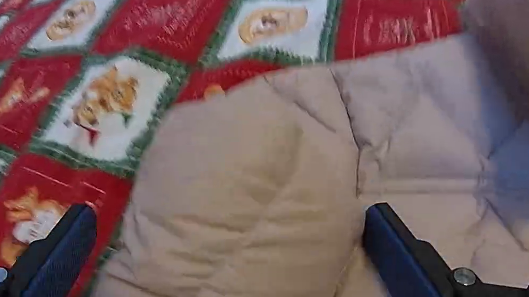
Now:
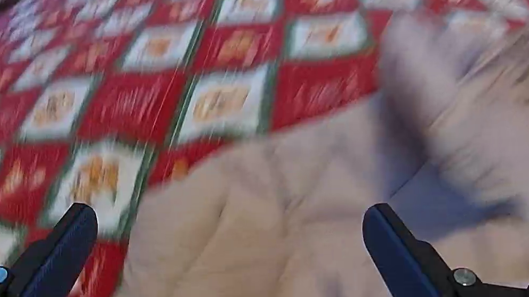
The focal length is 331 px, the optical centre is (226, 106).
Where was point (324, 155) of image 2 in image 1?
[410, 90]
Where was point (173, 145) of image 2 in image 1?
[211, 62]
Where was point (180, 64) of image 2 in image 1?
out of view
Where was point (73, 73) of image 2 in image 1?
out of view
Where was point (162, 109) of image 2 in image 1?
[200, 25]
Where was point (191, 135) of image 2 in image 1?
[233, 55]
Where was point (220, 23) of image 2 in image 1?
out of view
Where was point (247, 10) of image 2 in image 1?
out of view
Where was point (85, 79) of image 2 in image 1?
out of view
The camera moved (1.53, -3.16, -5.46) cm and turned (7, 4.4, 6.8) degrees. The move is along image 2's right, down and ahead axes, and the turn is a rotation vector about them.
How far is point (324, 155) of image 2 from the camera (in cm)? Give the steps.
Same point in image 1: (410, 90)
Lens distortion: too large to triangulate
Depth ≈ 20.6 cm
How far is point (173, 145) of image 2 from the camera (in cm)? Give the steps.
Same point in image 1: (211, 62)
Lens distortion: small
Without the rotation = (211, 62) rotated by (-7, -4.4, -6.8) degrees = (183, 106)
Disparity in y = 106 − 145 = -39 px
Pixels from centre = 106 − 106 = 0 px
Depth = (focal length × move down − pixels from centre × move ahead) ÷ disparity = (331 × (-3.16) − 0 × (-5.46)) ÷ (-39) = (-1045.96 − 0) ÷ (-39) = -1045.96 ÷ (-39) = 26.8 cm
